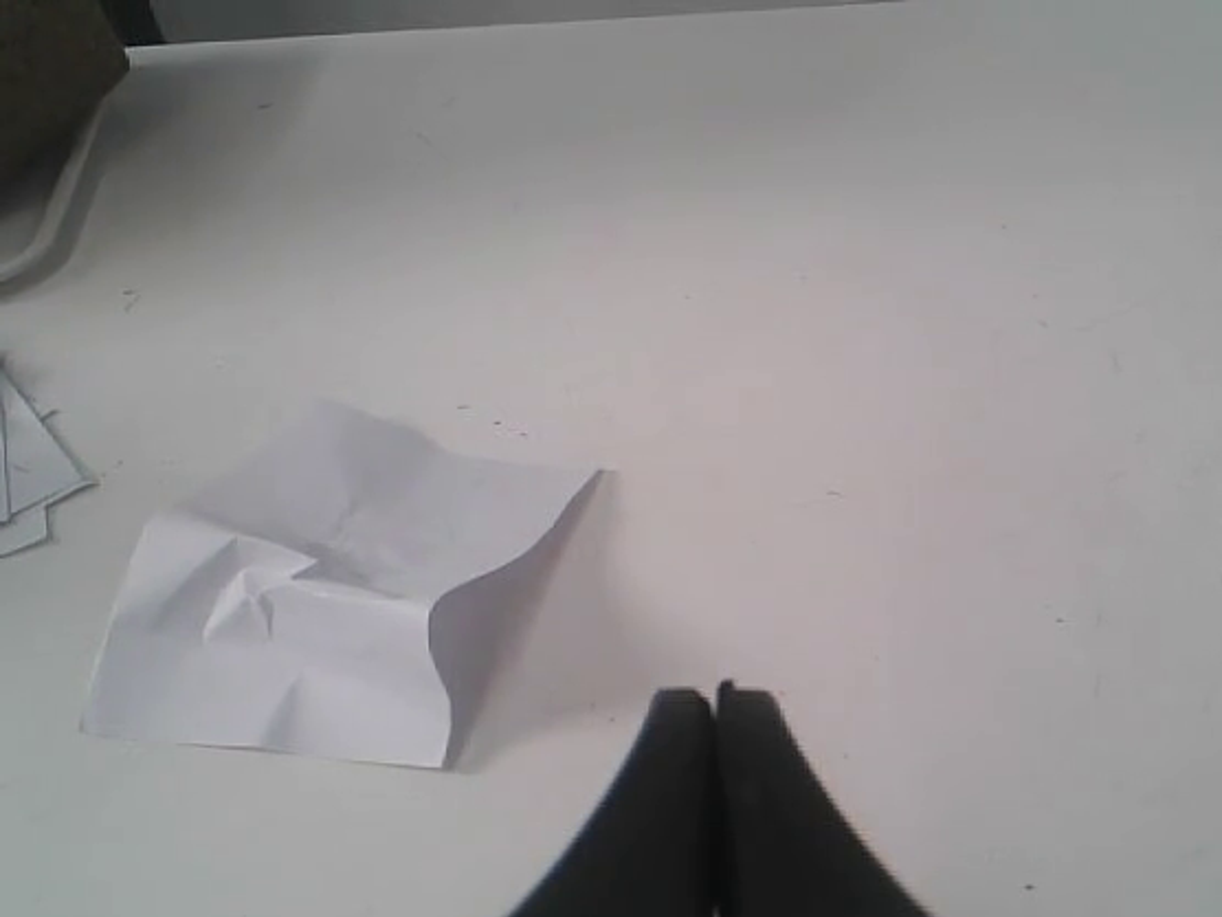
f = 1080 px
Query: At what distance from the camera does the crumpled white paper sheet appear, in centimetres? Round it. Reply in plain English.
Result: The range from the camera to the crumpled white paper sheet is 29 centimetres.
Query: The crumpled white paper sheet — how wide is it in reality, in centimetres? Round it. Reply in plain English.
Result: The breadth of the crumpled white paper sheet is about 11 centimetres.
